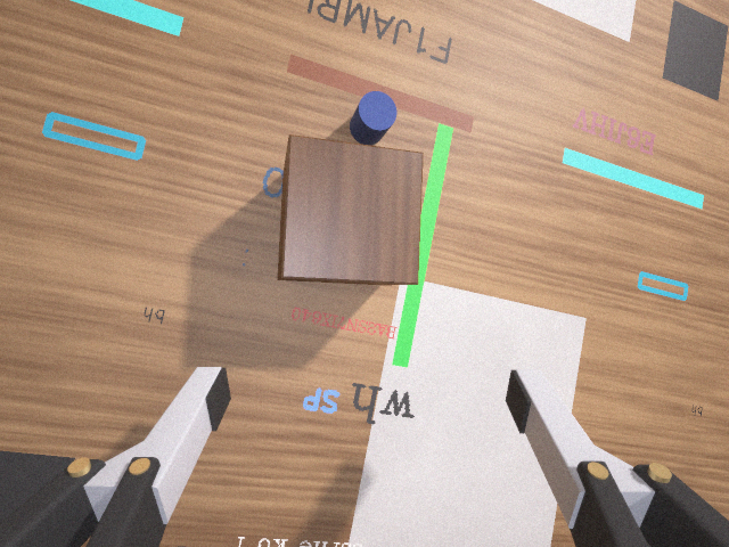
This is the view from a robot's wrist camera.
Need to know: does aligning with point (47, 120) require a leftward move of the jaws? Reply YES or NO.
YES
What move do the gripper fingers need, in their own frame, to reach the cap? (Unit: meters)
Relative to the gripper's fingertips, the cap is positioned 0.002 metres right, 0.084 metres up and 0.072 metres forward.
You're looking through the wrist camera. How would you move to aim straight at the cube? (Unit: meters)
For the TCP to aim directly at the cube, the required in-plane correction is 0.006 metres left and 0.055 metres up.
